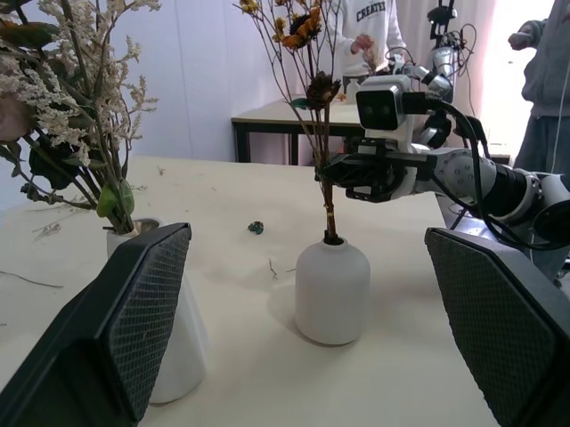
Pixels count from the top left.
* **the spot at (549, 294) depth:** 0.064 m
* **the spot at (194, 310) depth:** 0.281 m
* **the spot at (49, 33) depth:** 0.178 m
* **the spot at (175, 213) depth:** 0.599 m
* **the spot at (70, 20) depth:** 0.179 m
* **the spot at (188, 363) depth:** 0.278 m
